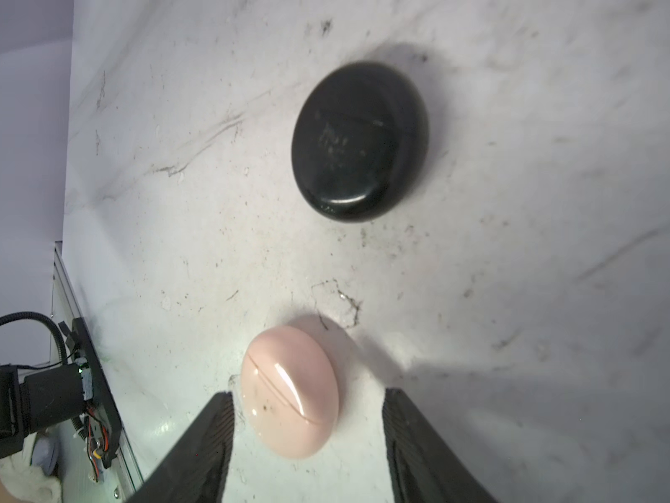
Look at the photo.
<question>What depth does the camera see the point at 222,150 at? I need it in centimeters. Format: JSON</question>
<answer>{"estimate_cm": 15.8}</answer>
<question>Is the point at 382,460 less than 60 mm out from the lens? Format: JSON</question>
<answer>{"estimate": false}</answer>
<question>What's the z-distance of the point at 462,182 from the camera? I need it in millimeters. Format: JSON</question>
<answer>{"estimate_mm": 90}</answer>
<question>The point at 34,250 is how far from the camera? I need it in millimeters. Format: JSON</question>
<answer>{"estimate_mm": 470}</answer>
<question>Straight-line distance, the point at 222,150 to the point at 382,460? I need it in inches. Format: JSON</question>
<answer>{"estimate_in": 6.4}</answer>
